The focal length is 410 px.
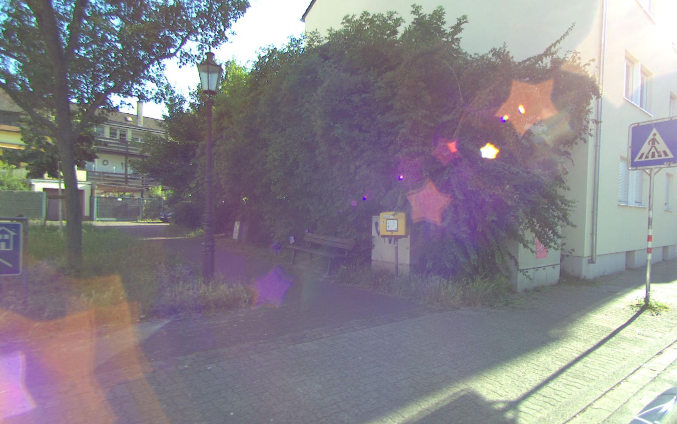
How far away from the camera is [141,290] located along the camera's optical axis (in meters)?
5.88

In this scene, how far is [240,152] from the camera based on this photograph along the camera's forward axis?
39.3 ft

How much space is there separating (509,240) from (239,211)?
30.0ft

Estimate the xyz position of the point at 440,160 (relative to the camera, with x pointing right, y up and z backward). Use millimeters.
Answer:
(1808, 879, -7291)

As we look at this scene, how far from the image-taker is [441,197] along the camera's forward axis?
707 centimetres

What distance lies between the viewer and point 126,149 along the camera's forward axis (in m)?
36.7

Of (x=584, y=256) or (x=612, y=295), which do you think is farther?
(x=584, y=256)

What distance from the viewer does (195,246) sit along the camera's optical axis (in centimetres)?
1315

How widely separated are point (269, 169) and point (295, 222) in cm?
312

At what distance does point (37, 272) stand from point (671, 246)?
19758mm

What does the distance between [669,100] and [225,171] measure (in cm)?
1494

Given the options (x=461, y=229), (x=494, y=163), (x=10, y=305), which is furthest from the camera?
(x=494, y=163)

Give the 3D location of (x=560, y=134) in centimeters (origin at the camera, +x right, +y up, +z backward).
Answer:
(432, 146, -811)

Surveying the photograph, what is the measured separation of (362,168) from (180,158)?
41.5 ft

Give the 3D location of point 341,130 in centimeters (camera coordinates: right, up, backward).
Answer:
(6, 161, -836)

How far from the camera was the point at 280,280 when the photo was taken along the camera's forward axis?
8427 millimetres

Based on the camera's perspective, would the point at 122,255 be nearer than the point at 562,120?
No

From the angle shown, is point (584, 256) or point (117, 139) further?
point (117, 139)

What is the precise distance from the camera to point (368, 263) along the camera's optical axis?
9.84 m

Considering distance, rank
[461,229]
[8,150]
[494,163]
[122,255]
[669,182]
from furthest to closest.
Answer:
[669,182]
[8,150]
[122,255]
[494,163]
[461,229]

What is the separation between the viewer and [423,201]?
7175 millimetres

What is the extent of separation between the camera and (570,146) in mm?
9867

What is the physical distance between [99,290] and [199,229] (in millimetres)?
10438
